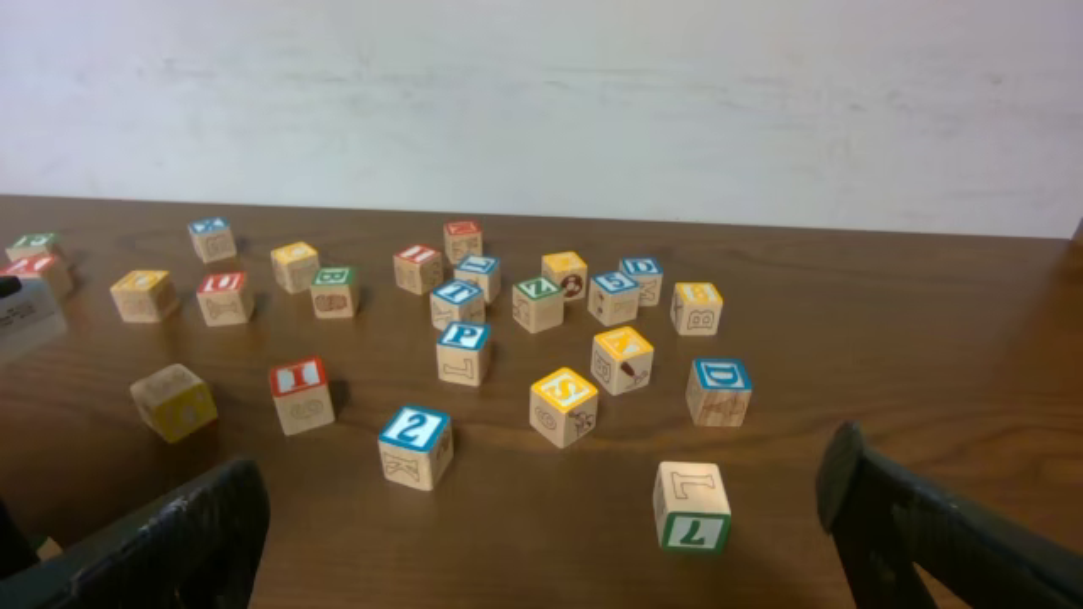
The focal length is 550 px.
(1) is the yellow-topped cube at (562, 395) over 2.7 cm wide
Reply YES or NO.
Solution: YES
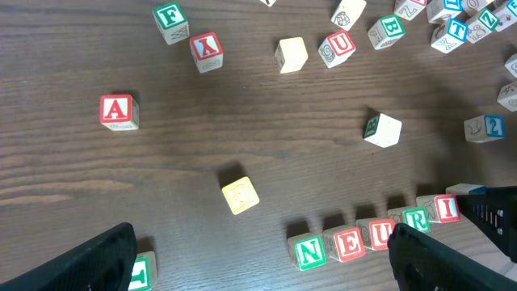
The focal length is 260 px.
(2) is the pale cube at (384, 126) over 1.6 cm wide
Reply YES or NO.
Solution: YES
